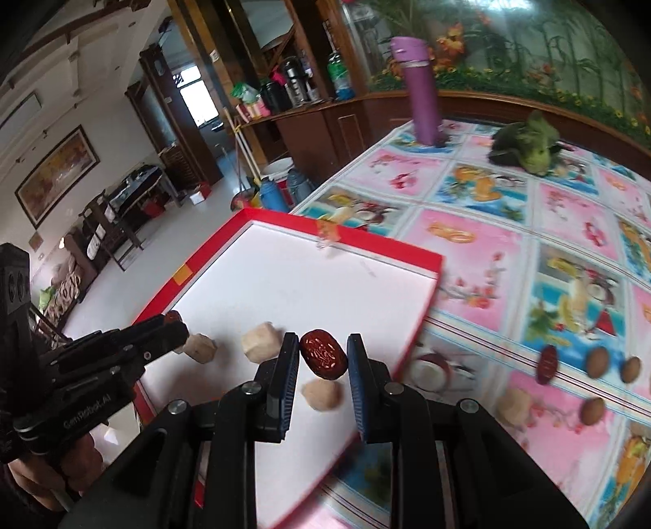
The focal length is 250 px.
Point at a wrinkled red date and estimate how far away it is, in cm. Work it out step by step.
Location: (324, 357)
Edges: (307, 332), (338, 377)
Apparent size = sqrt((338 - 307)**2 + (377 - 332)**2) = 55 px
Physical size ~ 2.5 cm
Depth = focal length * physical size / apparent size = 250 * 2.5 / 55 = 11.4 cm
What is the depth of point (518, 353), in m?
0.138
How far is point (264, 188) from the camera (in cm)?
159.5
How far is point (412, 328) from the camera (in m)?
0.182
